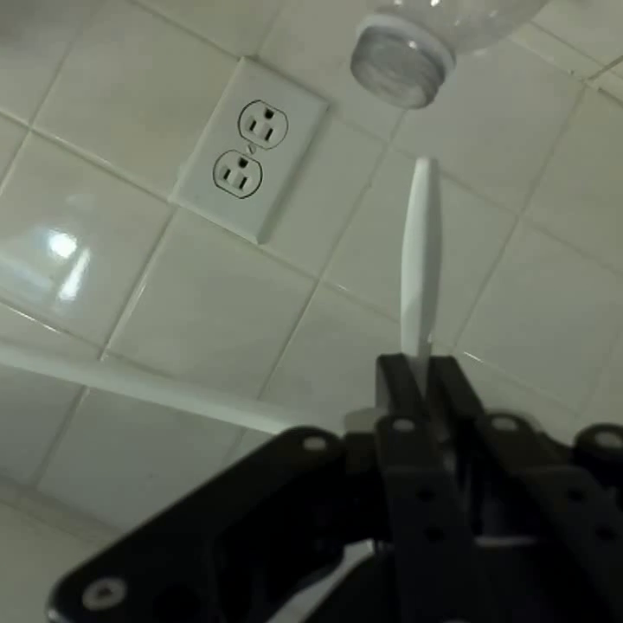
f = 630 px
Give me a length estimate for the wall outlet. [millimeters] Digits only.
111
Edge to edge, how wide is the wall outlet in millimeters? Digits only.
72
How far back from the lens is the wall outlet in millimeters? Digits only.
440
